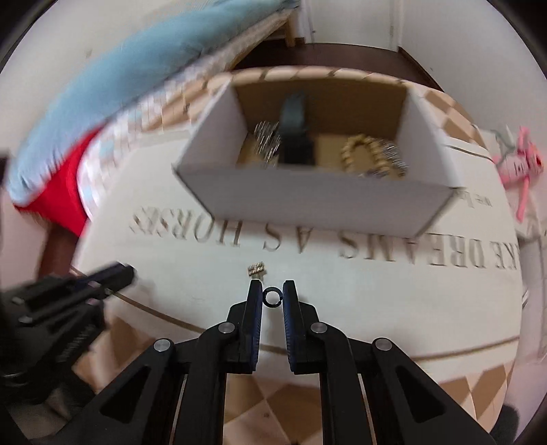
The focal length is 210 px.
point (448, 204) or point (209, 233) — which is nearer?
point (448, 204)

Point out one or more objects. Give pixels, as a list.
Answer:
- dark ring (272,296)

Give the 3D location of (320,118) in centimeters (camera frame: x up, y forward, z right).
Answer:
(11.6, 18.9, 5.0)

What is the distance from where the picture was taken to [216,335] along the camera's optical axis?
71 mm

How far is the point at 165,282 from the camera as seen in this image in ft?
0.562

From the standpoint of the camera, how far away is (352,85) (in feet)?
0.476

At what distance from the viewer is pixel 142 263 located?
184 millimetres

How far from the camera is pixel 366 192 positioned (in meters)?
0.107

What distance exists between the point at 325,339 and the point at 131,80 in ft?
1.658

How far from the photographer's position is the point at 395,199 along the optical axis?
0.106 meters

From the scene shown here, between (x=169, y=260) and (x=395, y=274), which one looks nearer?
(x=395, y=274)

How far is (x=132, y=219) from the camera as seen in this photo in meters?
0.212

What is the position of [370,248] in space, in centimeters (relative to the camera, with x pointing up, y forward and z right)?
(-1.2, 15.0, 7.6)

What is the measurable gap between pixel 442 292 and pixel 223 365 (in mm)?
165

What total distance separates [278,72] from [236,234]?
1.020 feet

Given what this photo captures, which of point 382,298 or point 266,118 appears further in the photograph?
point 266,118

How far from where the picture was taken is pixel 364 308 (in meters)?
0.134

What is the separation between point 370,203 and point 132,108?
46.4 cm
